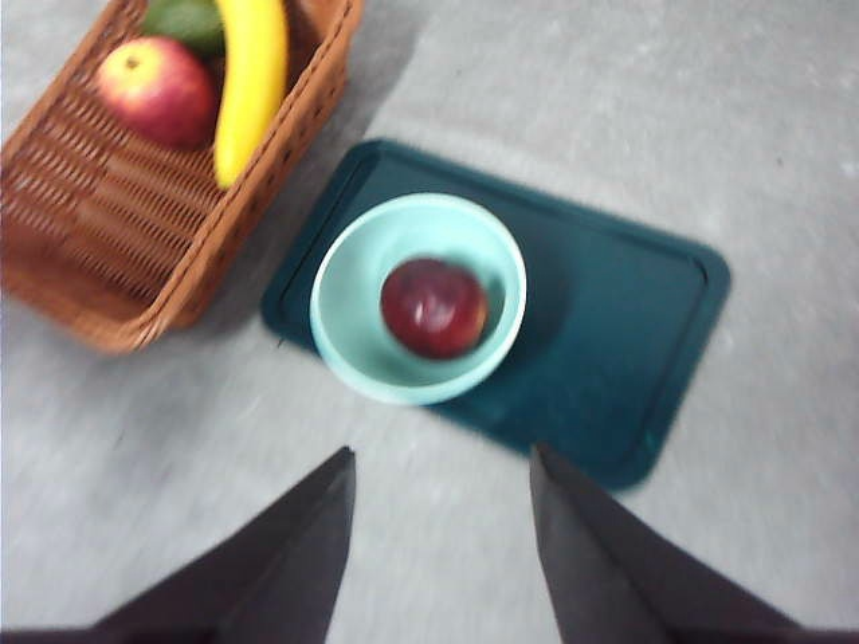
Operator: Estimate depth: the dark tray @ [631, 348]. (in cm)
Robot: Looks like 35.6 cm.
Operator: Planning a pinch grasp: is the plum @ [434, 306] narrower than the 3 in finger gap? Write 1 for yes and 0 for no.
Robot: 1
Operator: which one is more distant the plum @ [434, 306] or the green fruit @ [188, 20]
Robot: The green fruit sits farther back.
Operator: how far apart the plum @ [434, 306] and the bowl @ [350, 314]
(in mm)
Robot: About 63 mm, straight-line.
